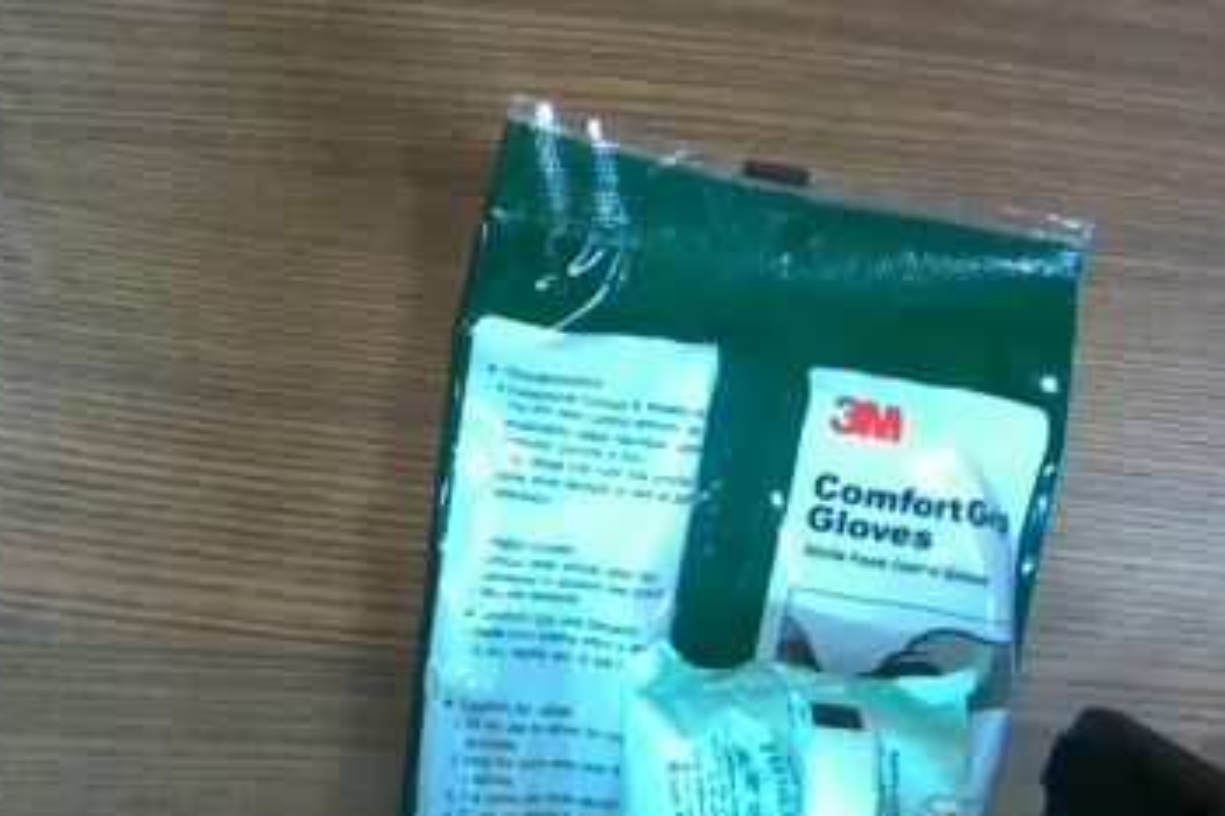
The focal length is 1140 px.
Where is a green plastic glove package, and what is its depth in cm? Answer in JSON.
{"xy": [768, 348], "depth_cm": 23.5}
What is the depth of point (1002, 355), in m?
0.242
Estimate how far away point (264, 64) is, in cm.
24.5
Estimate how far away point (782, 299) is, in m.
0.235
